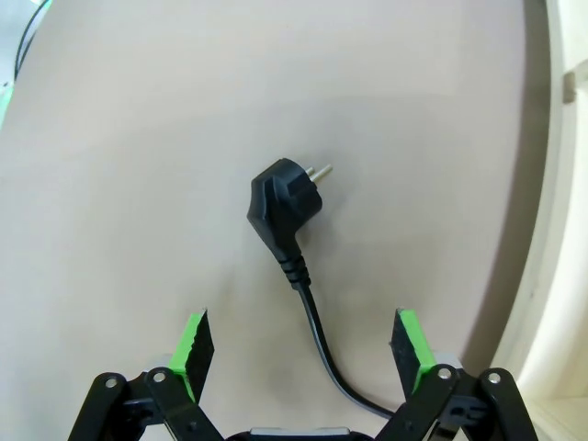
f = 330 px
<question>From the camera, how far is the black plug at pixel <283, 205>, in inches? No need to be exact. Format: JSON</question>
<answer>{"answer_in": 7}</answer>
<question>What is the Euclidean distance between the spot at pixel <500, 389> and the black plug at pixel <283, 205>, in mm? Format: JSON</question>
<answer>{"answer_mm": 129}</answer>
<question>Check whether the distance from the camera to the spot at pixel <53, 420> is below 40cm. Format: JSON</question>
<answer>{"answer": true}</answer>
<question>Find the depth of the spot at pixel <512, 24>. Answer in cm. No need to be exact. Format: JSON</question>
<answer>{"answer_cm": 19}</answer>
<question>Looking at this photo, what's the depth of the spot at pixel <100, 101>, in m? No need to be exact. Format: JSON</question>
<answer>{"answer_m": 0.19}</answer>
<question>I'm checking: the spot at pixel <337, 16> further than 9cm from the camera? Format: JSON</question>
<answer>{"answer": true}</answer>
